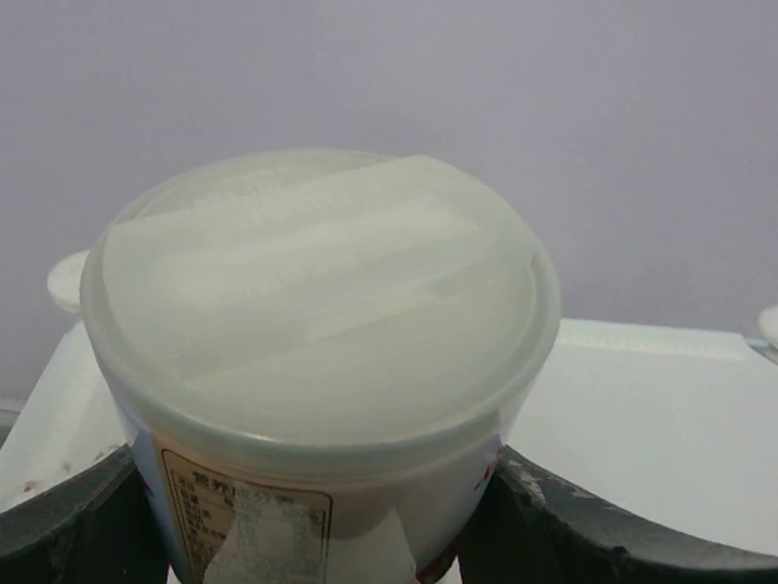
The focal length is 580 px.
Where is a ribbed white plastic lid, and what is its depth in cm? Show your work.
Pixel: (320, 300)
Edge pixels: (82, 300), (557, 300)
Size in pixels = 557 − 82 = 475 px
Physical size ≈ 6.4 cm
Depth = focal length × physical size ÷ size in pixels = 580 × 6.4 ÷ 475 = 7.8 cm
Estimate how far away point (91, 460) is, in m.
0.192
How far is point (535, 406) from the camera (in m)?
0.216
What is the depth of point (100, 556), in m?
0.087
